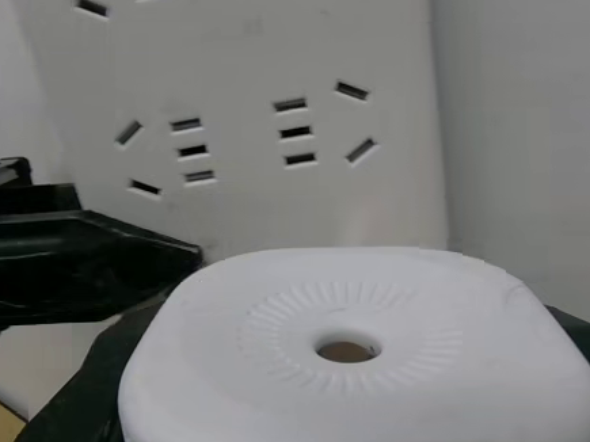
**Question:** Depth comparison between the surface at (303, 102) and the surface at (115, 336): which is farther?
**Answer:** surface at (303, 102)

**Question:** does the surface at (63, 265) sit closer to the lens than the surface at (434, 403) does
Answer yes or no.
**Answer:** no

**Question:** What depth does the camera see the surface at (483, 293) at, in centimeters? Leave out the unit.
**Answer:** 8.0

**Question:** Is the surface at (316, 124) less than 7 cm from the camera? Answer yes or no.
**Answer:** no

